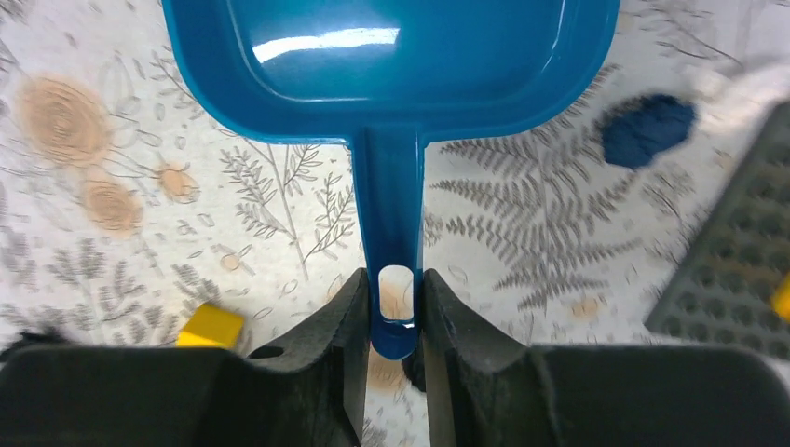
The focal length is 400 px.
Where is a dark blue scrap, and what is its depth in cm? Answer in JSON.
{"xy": [648, 129], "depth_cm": 15.5}
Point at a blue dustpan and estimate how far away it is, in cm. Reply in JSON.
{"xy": [382, 76], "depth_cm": 12.6}
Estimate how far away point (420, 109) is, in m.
0.125
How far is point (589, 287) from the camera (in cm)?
21.7
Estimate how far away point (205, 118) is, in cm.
18.4
